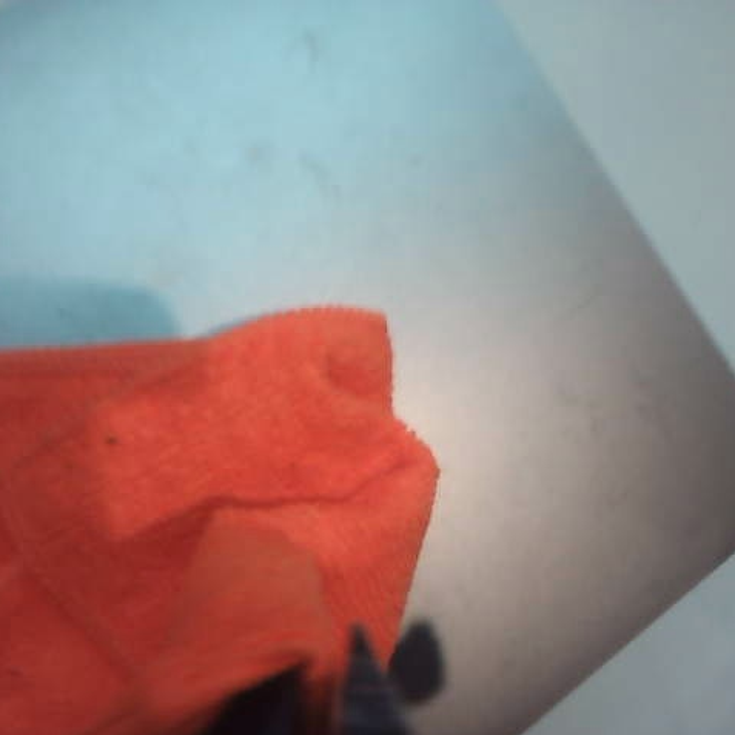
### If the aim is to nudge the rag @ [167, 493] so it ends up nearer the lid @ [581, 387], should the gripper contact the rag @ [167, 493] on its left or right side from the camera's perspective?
left

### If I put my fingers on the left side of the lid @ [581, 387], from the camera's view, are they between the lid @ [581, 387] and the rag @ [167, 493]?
yes

